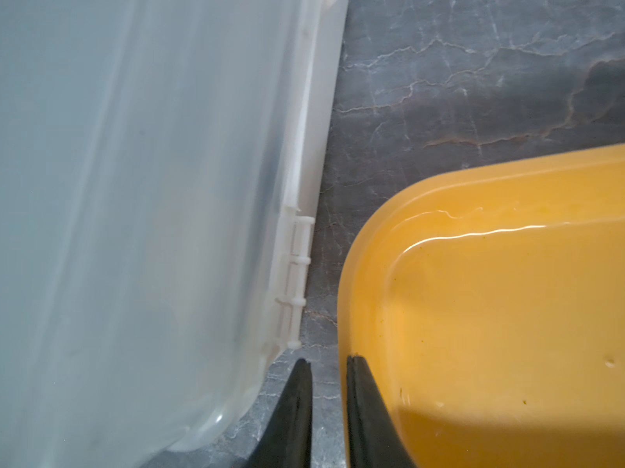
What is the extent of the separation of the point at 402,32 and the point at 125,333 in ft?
0.718

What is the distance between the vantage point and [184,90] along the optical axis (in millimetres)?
71

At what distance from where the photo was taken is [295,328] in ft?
0.358

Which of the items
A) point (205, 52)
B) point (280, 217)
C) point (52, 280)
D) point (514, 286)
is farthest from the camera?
point (514, 286)

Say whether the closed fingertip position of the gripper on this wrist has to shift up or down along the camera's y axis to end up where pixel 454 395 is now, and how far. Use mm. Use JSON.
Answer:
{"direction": "down", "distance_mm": 30}

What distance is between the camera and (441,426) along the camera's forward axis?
0.134m

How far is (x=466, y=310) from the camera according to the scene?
0.137 metres

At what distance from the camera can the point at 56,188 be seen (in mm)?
57

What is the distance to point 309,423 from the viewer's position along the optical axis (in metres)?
0.079

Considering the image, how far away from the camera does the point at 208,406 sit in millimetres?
94

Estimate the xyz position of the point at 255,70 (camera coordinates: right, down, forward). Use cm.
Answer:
(-2.1, -5.7, 9.6)

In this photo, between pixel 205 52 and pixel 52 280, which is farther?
pixel 205 52

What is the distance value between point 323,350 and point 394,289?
5.9cm

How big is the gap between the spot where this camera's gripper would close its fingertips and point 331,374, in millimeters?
75

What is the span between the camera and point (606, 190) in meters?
0.113

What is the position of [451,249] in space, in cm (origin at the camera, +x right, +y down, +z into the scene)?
(7.7, 0.8, 14.2)

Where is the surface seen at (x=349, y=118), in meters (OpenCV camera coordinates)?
(0.026, -0.076, 0.180)

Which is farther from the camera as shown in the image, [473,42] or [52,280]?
[473,42]

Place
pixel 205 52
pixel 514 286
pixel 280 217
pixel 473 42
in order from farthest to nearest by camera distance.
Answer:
1. pixel 473 42
2. pixel 514 286
3. pixel 280 217
4. pixel 205 52

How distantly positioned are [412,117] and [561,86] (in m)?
0.085

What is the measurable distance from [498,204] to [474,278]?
39 millimetres

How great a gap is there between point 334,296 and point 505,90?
16.0cm

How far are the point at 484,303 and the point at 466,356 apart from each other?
0.028 meters

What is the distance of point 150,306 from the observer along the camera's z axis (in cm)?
6.9

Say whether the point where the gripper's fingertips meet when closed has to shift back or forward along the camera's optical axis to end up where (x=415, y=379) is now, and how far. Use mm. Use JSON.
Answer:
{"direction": "forward", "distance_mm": 42}

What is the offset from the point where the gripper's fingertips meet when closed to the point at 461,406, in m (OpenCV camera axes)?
(0.072, 0.035, 0.037)

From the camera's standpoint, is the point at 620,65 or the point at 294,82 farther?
the point at 620,65
